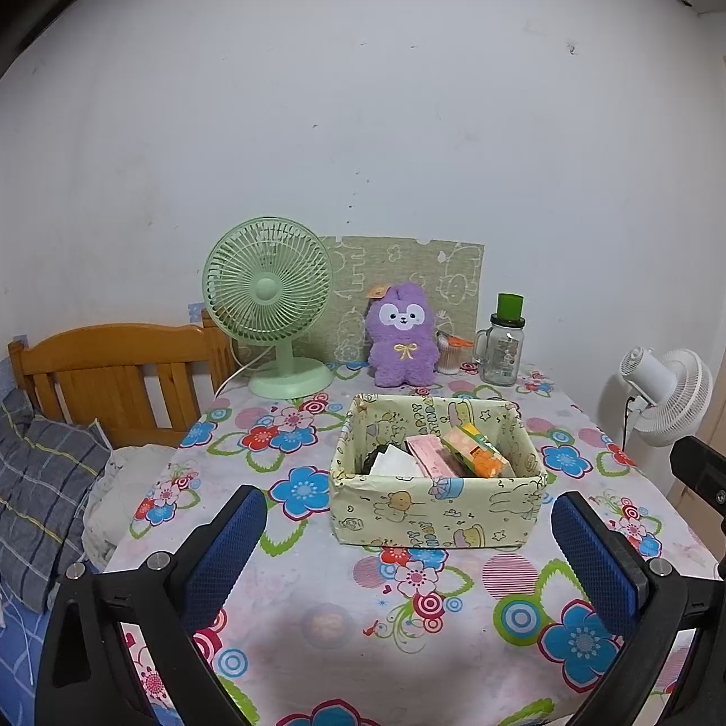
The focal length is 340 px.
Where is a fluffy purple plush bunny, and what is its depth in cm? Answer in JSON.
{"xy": [405, 354], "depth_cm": 65.0}
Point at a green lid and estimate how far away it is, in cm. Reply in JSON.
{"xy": [507, 303], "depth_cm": 63.8}
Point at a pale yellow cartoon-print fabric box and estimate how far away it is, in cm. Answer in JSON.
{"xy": [374, 510], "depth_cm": 28.6}
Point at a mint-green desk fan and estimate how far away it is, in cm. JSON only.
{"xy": [268, 273], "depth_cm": 46.8}
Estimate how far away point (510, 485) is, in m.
0.28
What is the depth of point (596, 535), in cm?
8.0
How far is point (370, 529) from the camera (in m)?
0.30
